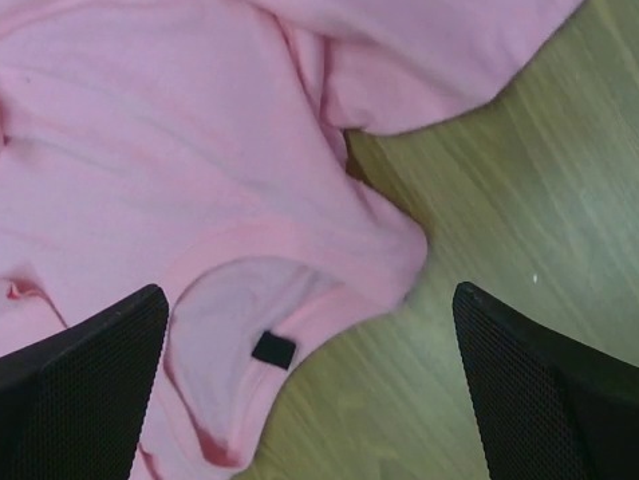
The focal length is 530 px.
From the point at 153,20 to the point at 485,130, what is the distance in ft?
0.539

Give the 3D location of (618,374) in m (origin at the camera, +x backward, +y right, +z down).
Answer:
(-0.082, 0.047, 0.021)

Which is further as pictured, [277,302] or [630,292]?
[277,302]

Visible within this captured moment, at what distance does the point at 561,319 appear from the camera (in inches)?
9.37

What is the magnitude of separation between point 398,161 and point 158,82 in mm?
125

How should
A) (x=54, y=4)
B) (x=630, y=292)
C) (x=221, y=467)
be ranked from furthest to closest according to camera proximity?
1. (x=221, y=467)
2. (x=54, y=4)
3. (x=630, y=292)

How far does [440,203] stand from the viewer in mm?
239

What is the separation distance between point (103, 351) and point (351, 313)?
166 millimetres

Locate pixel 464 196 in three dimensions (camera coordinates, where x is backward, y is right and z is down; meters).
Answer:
(-0.235, 0.065, -0.020)

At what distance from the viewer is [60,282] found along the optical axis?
318mm

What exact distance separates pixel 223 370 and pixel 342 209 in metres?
0.133

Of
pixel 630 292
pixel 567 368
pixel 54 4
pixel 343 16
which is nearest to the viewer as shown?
pixel 567 368

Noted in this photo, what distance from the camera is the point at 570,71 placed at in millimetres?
207

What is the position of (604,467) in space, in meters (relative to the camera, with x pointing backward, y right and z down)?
(-0.069, 0.038, 0.030)

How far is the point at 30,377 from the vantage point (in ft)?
0.282

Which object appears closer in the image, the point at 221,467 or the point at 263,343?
the point at 263,343

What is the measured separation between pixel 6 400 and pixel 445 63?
7.22 inches

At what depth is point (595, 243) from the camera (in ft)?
0.735

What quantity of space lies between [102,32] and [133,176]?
0.239ft

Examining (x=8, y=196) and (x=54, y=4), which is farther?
(x=8, y=196)

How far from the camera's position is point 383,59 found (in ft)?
0.722

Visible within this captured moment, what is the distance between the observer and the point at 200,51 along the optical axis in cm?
24.7

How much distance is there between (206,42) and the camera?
245 mm
